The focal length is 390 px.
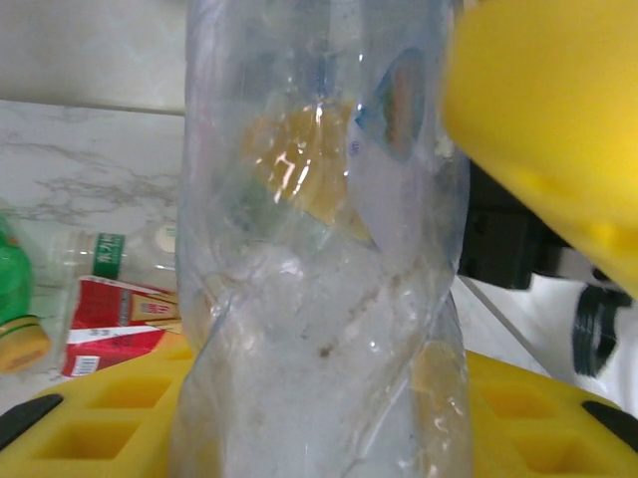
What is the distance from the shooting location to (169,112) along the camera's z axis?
55.7cm

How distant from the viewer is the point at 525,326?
2.118ft

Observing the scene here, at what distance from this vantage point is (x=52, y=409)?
0.203 ft

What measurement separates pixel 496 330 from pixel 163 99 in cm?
59.6

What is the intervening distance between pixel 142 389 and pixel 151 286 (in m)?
0.231

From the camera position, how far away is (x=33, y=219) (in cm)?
32.8

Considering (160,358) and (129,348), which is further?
(129,348)

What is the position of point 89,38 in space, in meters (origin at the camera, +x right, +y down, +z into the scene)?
(-0.252, -0.220, 0.426)

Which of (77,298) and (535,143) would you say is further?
(77,298)

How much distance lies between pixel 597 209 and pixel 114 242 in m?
0.320

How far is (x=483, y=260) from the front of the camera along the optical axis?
0.132m

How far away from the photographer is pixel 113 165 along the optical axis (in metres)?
0.422

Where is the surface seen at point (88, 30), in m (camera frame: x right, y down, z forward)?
(-0.249, -0.225, 0.419)

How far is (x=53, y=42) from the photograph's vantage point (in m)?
0.407

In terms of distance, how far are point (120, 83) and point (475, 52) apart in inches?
21.49

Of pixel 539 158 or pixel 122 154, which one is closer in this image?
pixel 539 158

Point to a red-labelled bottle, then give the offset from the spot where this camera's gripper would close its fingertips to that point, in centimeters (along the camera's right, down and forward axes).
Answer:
(110,319), offset (-13.1, 2.2, 14.8)

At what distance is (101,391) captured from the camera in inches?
2.67

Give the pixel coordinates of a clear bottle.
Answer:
[319,299]
